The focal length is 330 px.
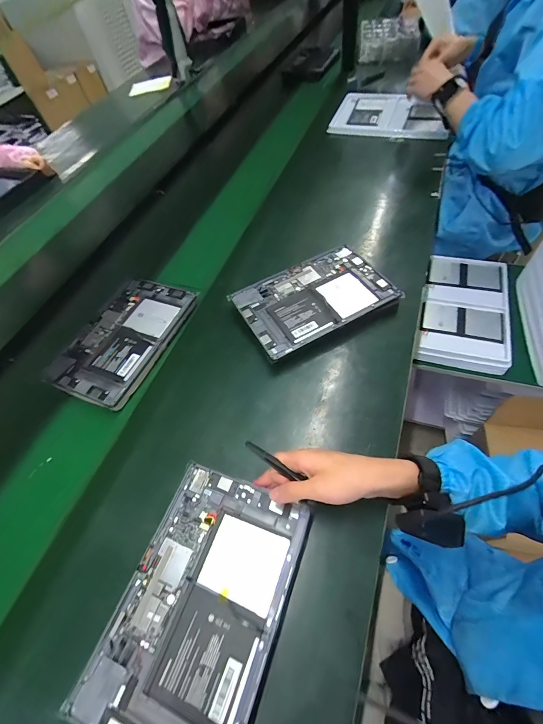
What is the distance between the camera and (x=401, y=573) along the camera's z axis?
50.3 centimetres

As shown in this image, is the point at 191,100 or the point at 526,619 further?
the point at 191,100

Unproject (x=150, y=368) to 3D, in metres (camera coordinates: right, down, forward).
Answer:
(-0.205, 0.011, 0.552)

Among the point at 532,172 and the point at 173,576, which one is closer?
the point at 173,576

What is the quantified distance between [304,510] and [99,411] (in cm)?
35.3

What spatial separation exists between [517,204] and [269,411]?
105.3cm

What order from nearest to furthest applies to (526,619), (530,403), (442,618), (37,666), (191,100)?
1. (526,619)
2. (37,666)
3. (442,618)
4. (530,403)
5. (191,100)

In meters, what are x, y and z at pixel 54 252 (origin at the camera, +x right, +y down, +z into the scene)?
(-0.973, -0.488, 1.464)

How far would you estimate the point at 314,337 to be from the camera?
0.53 m

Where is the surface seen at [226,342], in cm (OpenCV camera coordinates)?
(-7.7, -3.4, 56.2)

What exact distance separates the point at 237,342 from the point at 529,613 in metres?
0.47

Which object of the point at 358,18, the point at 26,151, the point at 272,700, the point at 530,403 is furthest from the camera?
the point at 358,18

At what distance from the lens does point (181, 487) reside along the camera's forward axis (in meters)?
0.42

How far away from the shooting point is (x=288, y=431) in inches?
18.55

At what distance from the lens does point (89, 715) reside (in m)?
0.31

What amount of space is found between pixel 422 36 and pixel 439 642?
6.029 ft

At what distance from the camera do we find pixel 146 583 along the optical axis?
1.205 ft

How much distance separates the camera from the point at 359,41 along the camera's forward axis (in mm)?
1279

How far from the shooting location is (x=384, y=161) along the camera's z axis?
0.98m

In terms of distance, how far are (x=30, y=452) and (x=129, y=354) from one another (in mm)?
215

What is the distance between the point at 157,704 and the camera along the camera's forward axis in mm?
310

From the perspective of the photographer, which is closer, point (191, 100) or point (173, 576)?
point (173, 576)

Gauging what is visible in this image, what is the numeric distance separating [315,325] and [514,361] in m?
0.47
